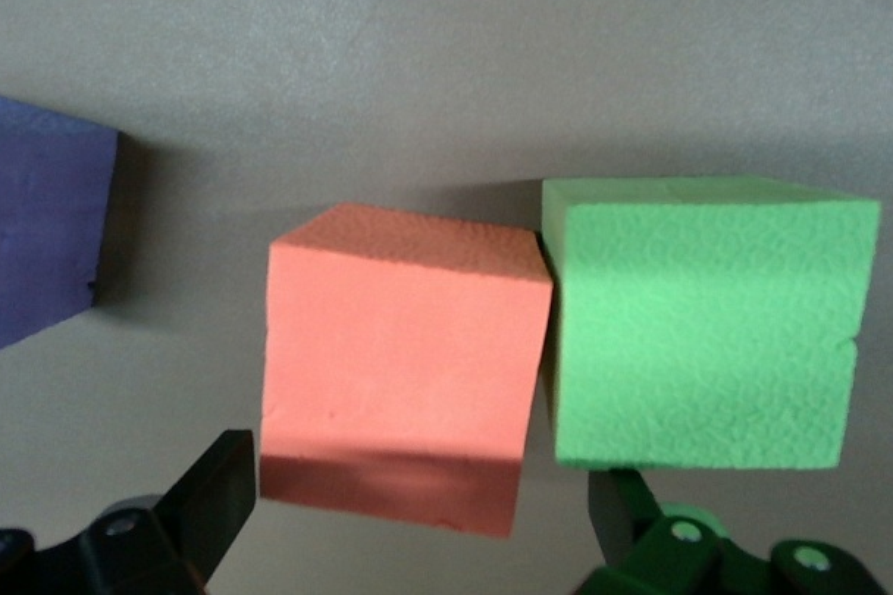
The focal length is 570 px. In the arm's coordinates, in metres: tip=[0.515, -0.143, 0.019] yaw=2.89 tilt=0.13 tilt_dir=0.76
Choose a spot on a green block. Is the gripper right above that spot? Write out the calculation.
Green block: at (702, 322)
Spot straight below the gripper: (432, 421)
Offset right in the picture ≈ 0.062 m
Offset up in the picture ≈ 0.055 m
Picture right, in the arm's axes = (cos(yaw), sin(yaw)) = (cos(2.89), sin(2.89)) = (-0.969, 0.249)
Picture up, in the arm's axes = (-sin(yaw), cos(yaw)) = (-0.249, -0.969)
Move = offset right × picture right + offset up × picture up = 0.062 × (-0.969, 0.249) + 0.055 × (-0.249, -0.969) = (-0.074, -0.038) m
Target = tip + move = (0.515, -0.143) + (-0.074, -0.038) = (0.441, -0.181) m
Distance to move = √((-0.074)² + (-0.038)²) = 0.083 m
Lined up (within 0.02 m)? 0.083 ≥ 0.02, so no
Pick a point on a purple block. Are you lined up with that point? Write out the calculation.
Purple block: at (37, 234)
Spot straight below the gripper: (432, 421)
Offset right in the picture ≈ -0.103 m
Offset up in the picture ≈ 0.070 m
Picture right, in the arm's axes = (cos(yaw), sin(yaw)) = (cos(2.89), sin(2.89)) = (-0.969, 0.249)
Picture up, in the arm's axes = (-sin(yaw), cos(yaw)) = (-0.249, -0.969)
Move = offset right × picture right + offset up × picture up = -0.103 × (-0.969, 0.249) + 0.070 × (-0.249, -0.969) = (0.082, -0.093) m
Target = tip + move = (0.515, -0.143) + (0.082, -0.093) = (0.597, -0.236) m
Distance to move = √(0.082² + (-0.093)²) = 0.124 m
Lined up (within 0.02 m)? 0.124 ≥ 0.02, so no
